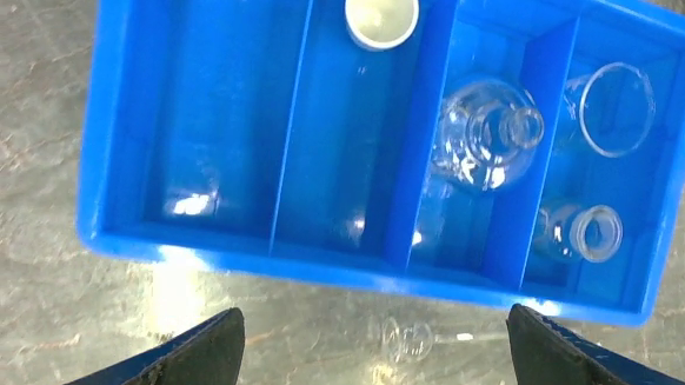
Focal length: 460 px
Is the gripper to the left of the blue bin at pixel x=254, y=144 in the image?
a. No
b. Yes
a
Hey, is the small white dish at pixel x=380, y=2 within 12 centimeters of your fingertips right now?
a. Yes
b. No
b
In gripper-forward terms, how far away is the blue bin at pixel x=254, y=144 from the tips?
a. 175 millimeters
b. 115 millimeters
a
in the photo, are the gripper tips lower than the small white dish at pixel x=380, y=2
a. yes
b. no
a
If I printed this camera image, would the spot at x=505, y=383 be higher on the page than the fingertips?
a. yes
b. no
b
